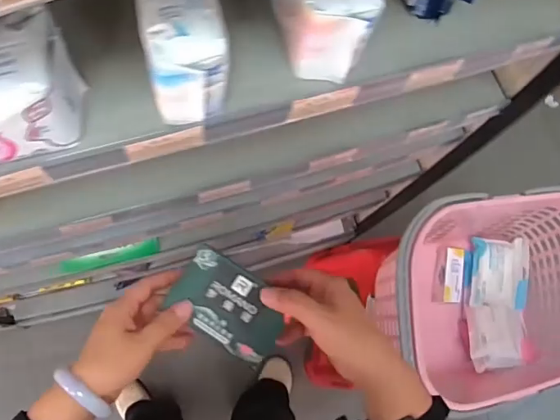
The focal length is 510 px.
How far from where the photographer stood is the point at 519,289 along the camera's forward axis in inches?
35.38

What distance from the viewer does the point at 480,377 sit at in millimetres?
811

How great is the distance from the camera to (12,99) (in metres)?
0.252

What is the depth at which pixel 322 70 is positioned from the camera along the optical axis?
354 millimetres

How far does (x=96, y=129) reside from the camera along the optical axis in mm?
333

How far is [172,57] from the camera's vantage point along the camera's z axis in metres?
0.270

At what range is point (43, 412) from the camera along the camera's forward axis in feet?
1.117

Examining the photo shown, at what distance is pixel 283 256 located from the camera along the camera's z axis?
1.280 metres

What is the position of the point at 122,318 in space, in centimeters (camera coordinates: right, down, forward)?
(-12.6, 9.2, 39.7)

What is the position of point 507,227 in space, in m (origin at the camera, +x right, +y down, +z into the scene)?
(0.439, 0.045, 0.895)

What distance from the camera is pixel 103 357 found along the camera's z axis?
37.3 cm
